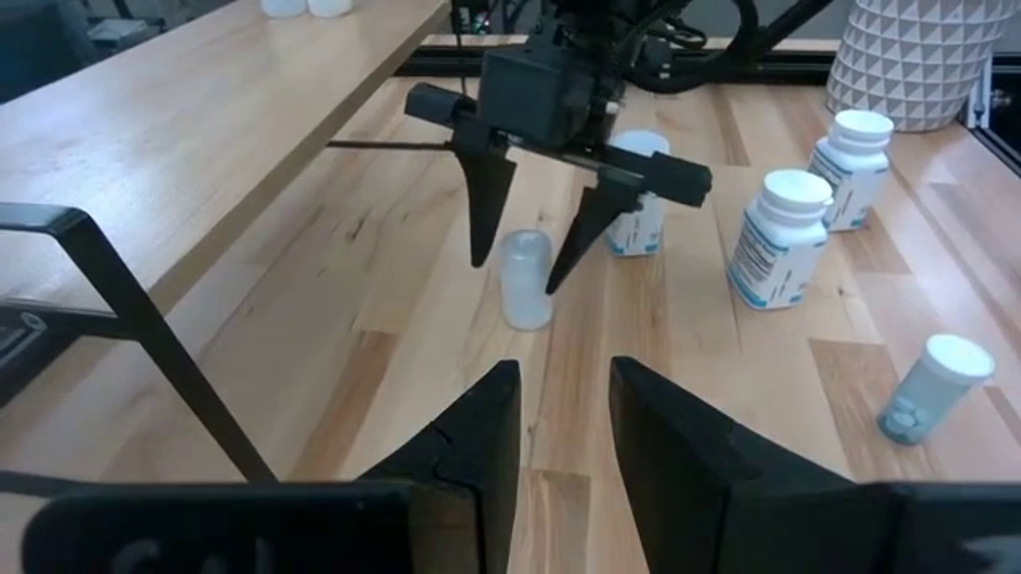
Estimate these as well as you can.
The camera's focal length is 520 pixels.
(1) How much length does the pale translucent bottle at (x=527, y=246) have?
Solution: Roughly 67 millimetres.
(2) open gripper how much for the pale translucent bottle at (x=527, y=246)?
Solution: Roughly 29 millimetres.
(3) Along the viewing direction, how far away is the pale translucent bottle at (x=527, y=246)?
Solution: Roughly 318 millimetres.
